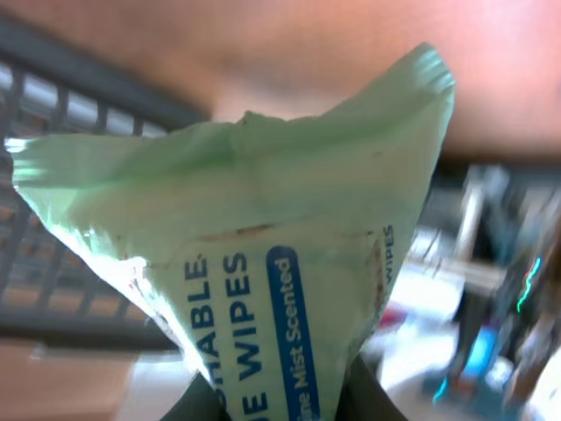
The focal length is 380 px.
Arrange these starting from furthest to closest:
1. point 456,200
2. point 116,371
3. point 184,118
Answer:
point 116,371, point 184,118, point 456,200

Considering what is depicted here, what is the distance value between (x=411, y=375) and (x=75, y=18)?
0.53 meters

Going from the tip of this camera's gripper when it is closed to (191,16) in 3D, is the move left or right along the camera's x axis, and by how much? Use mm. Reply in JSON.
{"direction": "left", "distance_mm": 62}

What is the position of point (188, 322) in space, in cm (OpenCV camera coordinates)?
(-1.6, 2.0, 6.7)

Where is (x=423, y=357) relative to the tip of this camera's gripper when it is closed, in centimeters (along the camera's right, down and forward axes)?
(18.9, 16.1, 40.5)

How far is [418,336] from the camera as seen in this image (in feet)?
1.61

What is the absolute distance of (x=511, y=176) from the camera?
1.097ft

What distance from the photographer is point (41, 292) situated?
1.136ft

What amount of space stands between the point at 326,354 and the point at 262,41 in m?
0.24

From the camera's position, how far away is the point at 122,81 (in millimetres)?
401

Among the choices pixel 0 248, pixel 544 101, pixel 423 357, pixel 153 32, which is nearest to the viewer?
pixel 544 101

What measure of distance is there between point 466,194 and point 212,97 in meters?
0.28

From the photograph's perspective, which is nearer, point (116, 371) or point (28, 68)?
point (28, 68)

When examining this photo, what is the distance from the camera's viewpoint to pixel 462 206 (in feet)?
1.25

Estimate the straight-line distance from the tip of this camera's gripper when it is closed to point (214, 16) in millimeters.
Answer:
223

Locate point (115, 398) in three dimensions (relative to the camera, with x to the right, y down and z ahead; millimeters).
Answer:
(-381, 433, 880)

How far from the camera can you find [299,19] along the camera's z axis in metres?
0.22

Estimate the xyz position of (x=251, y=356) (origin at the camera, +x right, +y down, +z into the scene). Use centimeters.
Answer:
(-0.5, 2.5, 6.4)

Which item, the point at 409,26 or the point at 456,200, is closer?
the point at 409,26

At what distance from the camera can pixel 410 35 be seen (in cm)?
20.4

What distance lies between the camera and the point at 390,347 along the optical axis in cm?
45.9

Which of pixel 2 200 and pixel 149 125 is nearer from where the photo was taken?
pixel 2 200

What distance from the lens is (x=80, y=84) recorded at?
375 millimetres

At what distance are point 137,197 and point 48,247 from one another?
32.5cm

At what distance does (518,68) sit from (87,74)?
37.4cm

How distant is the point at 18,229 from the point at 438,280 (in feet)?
1.58

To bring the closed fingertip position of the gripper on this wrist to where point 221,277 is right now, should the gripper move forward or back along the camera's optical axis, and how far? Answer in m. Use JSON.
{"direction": "back", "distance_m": 0.027}
